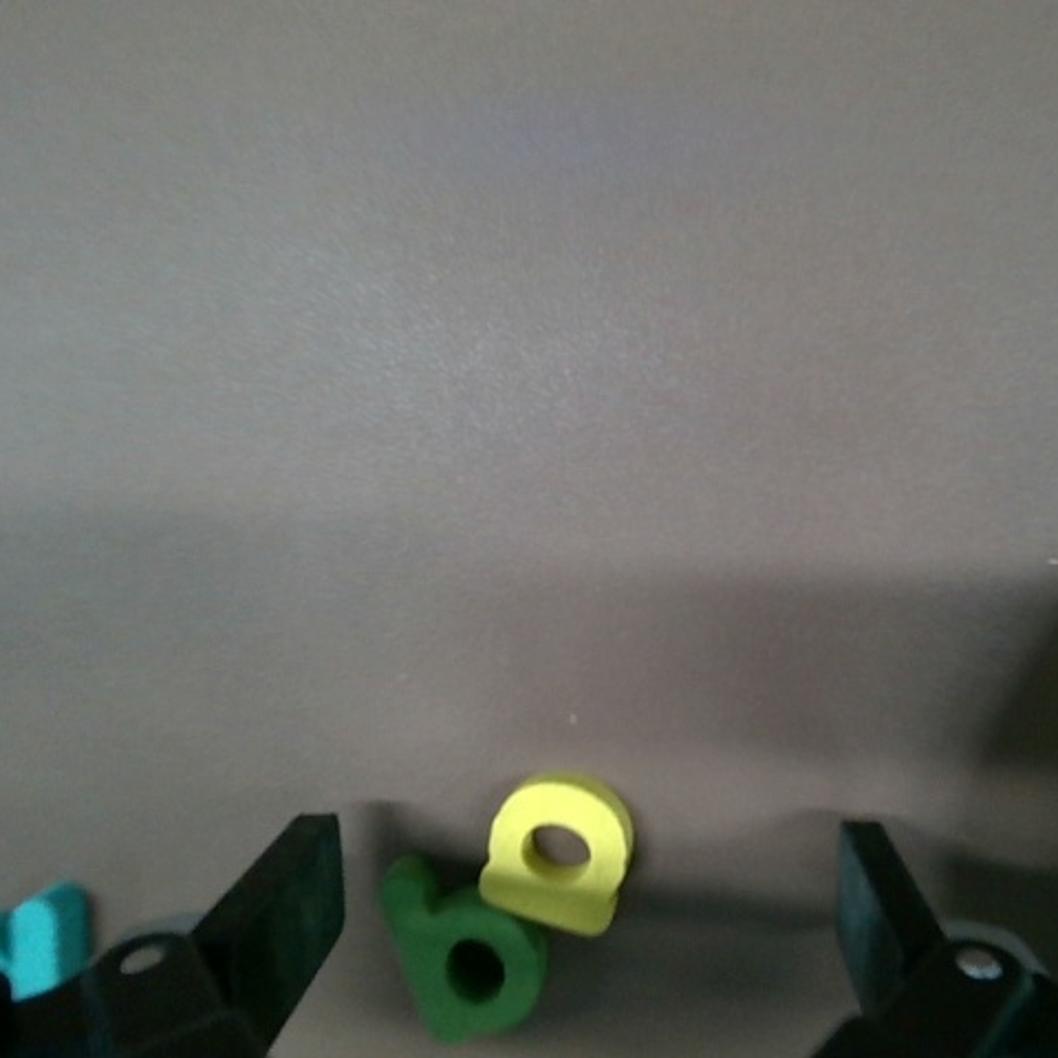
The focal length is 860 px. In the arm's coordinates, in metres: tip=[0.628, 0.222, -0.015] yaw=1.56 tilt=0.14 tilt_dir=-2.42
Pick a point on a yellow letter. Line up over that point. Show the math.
Yellow letter: at (556, 851)
Going straight down, the gripper lands at: (597, 842)
Gap right in the image ≈ -0.005 m
Gap up in the image ≈ 0.003 m
Image right, in the arm's axes = (cos(yaw), sin(yaw)) = (cos(1.56), sin(1.56)) = (0.011, 1.000)
Image up, in the arm's axes = (-sin(yaw), cos(yaw)) = (-1.000, 0.011)
Move = gap right · image right + gap up · image up = -0.005 · (0.011, 1.000) + 0.003 · (-1.000, 0.011) = (-0.003, -0.005) m
Target = tip + move = (0.628, 0.222) + (-0.003, -0.005) = (0.625, 0.217) m
Length of the move = √((-0.003)² + (-0.005)²) = 0.006 m
Lined up before moving (within 0.02 m)? 0.006 < 0.02, so yes
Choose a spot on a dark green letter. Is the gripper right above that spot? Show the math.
Dark green letter: at (463, 953)
Going straight down, the gripper lands at: (597, 842)
Gap right in the image ≈ -0.022 m
Gap up in the image ≈ -0.014 m
Image right, in the arm's axes = (cos(yaw), sin(yaw)) = (cos(1.56), sin(1.56)) = (0.011, 1.000)
Image up, in the arm's axes = (-sin(yaw), cos(yaw)) = (-1.000, 0.011)
Move = gap right · image right + gap up · image up = -0.022 · (0.011, 1.000) + (-0.014) · (-1.000, 0.011) = (0.014, -0.022) m
Target = tip + move = (0.628, 0.222) + (0.014, -0.022) = (0.642, 0.200) m
Length of the move = √(0.014² + (-0.022)²) = 0.026 m
Lined up (within 0.02 m)? 0.026 ≥ 0.02, so no
